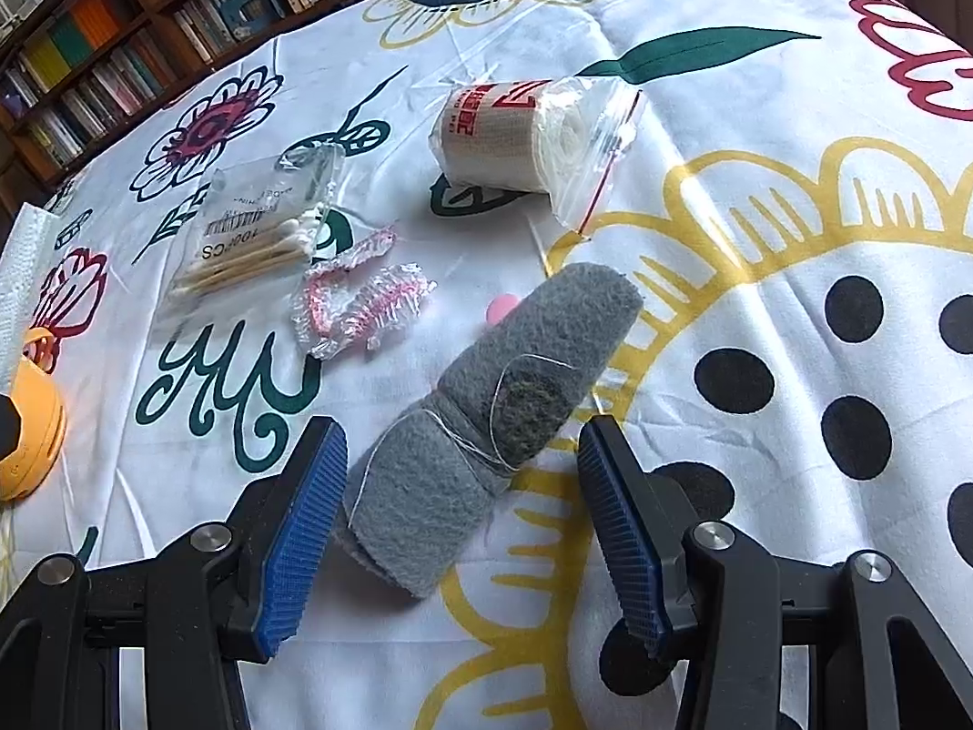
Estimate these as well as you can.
**Question:** Between the zip bag at (525, 142) and the grey felt pouch at (508, 406), which is nearer the lens?
**Answer:** It looks like the grey felt pouch is nearer.

**Question:** Can I get the width of the grey felt pouch at (508, 406) in cm?
**Answer:** Around 2.9 cm, I'd say.

**Question:** Between the grey felt pouch at (508, 406) and the zip bag at (525, 142), how far is it in cm?
**Answer:** roughly 8.2 cm

**Question:** What depth does the camera see the flowered tablecloth at (918, 369) at in cm?
**Answer:** I'd say 10.0 cm.

